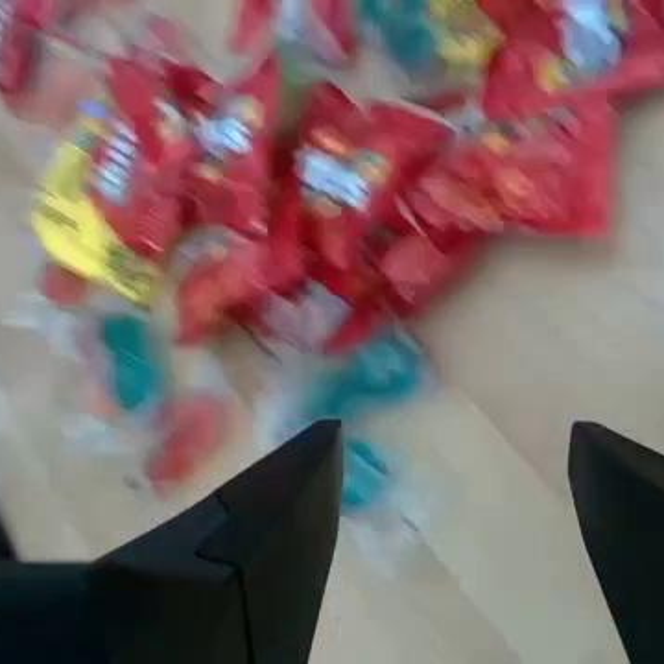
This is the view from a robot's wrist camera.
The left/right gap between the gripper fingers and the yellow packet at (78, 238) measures 16 cm left.
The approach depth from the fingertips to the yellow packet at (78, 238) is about 18 cm.
